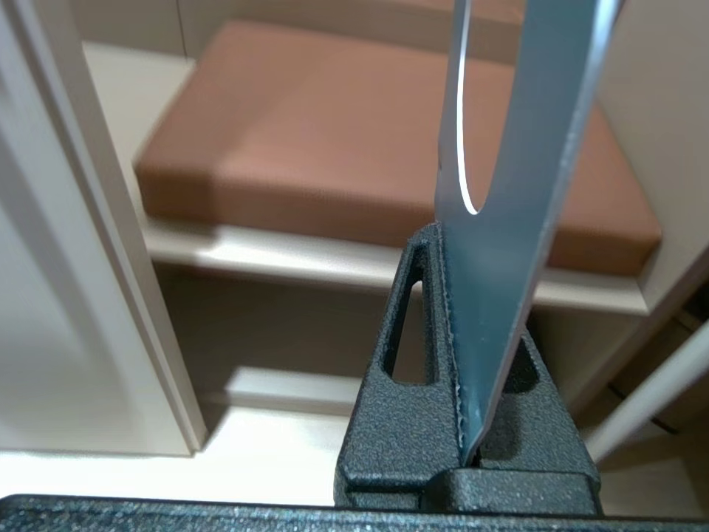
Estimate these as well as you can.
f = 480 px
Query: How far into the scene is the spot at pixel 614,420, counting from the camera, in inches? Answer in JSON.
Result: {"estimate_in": 27.9}
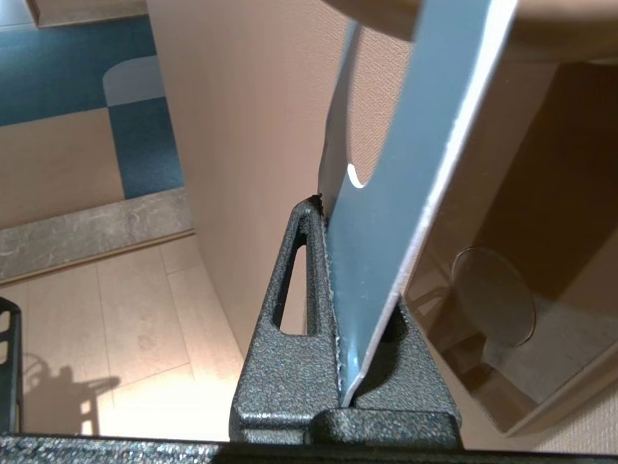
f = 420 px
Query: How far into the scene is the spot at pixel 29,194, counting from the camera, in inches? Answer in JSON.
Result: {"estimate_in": 54.8}
